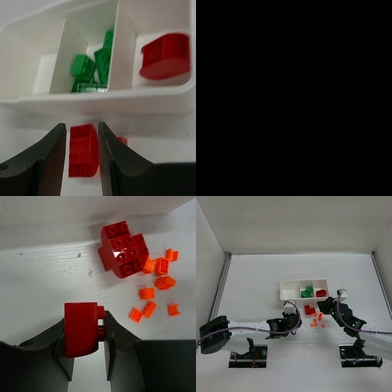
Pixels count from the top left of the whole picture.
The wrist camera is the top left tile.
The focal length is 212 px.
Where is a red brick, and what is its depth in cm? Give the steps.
Pixel: (84, 150)
Edges: (83, 125), (83, 177)
Apparent size = 177 − 125 = 52 px
Physical size ≈ 6.1 cm
Depth = focal length × physical size ÷ apparent size = 212 × 6.1 ÷ 52 = 24.9 cm
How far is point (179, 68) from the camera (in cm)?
23.0
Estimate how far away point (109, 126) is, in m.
0.286
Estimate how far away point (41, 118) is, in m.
0.362
